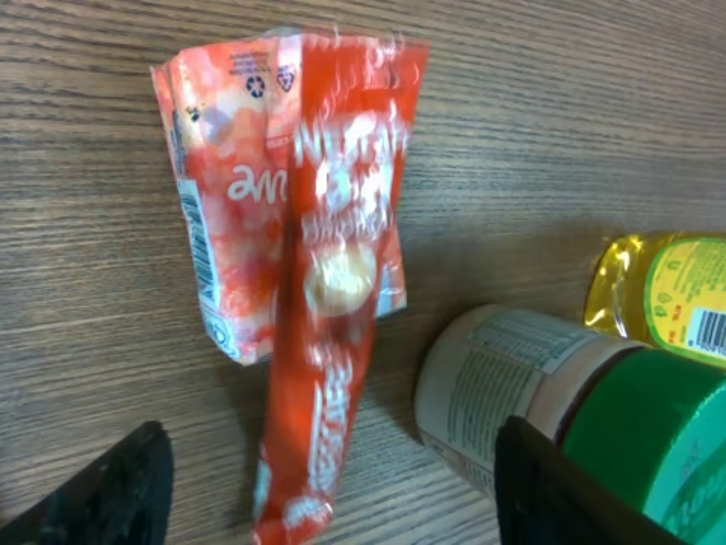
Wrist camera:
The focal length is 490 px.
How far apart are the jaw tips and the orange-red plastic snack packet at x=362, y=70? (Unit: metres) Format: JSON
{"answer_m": 0.076}

